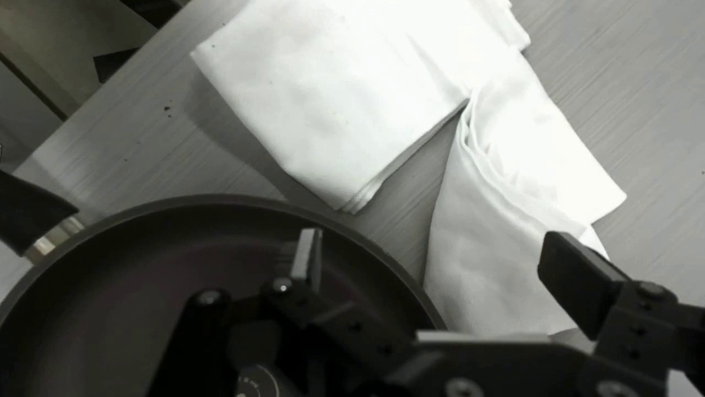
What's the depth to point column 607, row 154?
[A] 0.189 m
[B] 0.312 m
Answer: B
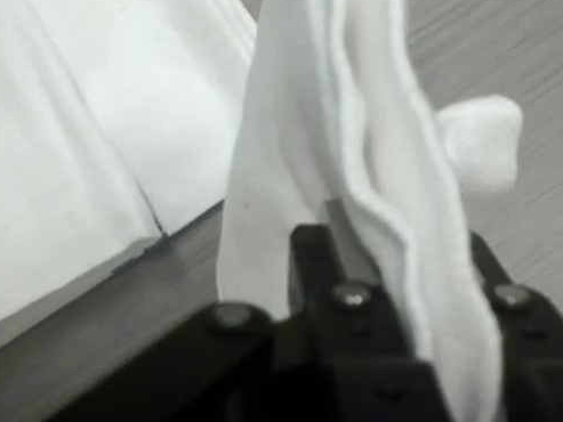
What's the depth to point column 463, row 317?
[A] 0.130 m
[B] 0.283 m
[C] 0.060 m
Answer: A
